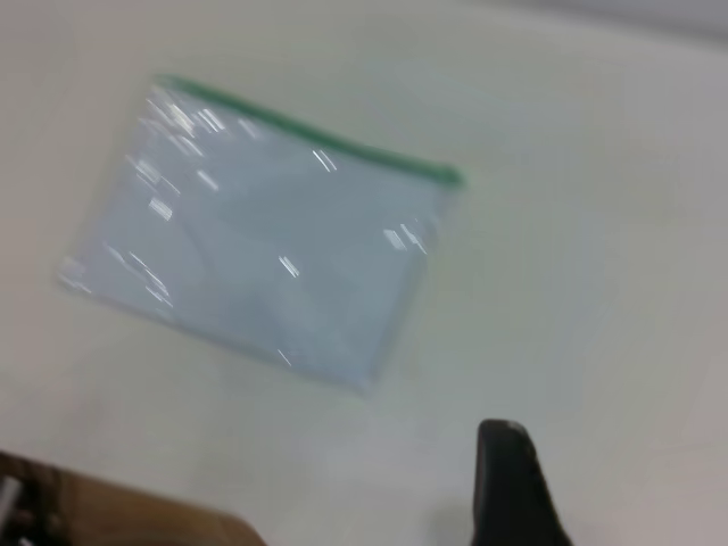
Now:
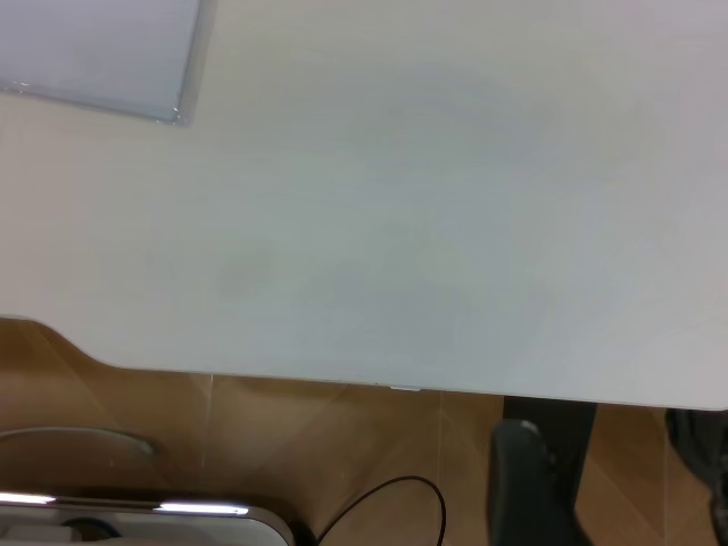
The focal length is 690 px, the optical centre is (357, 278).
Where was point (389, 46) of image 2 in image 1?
[521, 363]
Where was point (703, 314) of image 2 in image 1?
out of view
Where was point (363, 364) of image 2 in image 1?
out of view
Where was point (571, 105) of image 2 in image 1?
[658, 429]
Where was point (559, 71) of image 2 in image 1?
[650, 400]
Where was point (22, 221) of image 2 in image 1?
[249, 454]
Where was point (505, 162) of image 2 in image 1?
[601, 466]
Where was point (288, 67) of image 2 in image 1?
[445, 369]
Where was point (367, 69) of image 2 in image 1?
[503, 378]
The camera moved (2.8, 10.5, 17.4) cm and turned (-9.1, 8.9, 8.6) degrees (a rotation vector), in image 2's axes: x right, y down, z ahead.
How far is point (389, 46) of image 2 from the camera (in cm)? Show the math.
In image 1: (521, 363)
Lens distortion: small
Corrected for the turn = (521, 363) rotated by (9.1, -8.9, -8.6) degrees = (413, 236)
Parallax in y = 236 - 46 = 190 px
Pixels from centre = 236 - 278 = -42 px
Depth = (focal length * move down - pixels from centre * move ahead) / parallax = (690 * 10.5 - (-42) * 17.4) / 190 = (7245 - (-730.8)) / 190 = 7975.8 / 190 = 42.0 cm
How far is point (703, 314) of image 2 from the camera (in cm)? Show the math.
In image 1: out of view, so can't triangulate
Estimated depth ~ 41.7 cm
